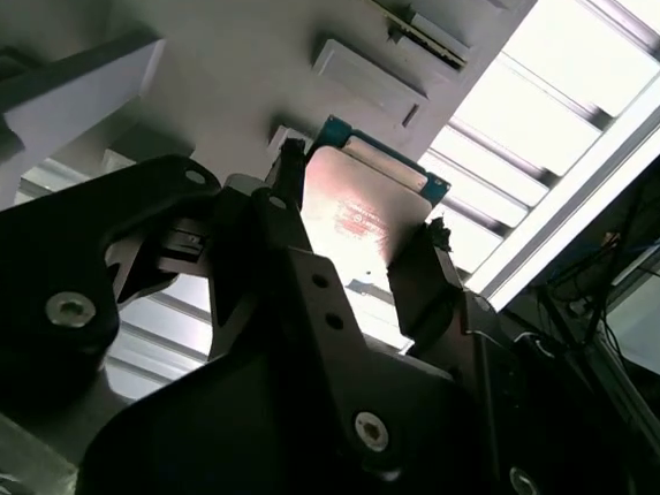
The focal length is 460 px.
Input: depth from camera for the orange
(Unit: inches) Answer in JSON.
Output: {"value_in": null}
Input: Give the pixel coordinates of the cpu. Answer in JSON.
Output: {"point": [362, 202]}
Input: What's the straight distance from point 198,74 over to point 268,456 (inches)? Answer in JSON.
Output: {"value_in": 8.2}
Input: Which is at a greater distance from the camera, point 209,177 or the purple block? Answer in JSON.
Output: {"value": null}
